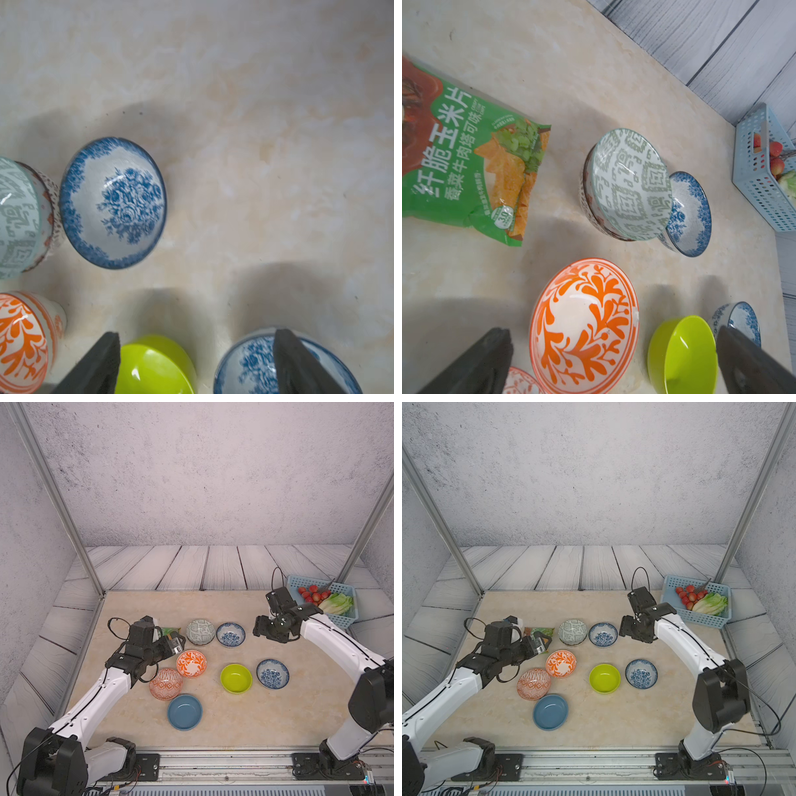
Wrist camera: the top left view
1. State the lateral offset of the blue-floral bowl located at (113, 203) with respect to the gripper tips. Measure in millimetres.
left by 94 millimeters
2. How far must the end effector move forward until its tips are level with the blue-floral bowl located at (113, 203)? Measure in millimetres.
166 millimeters
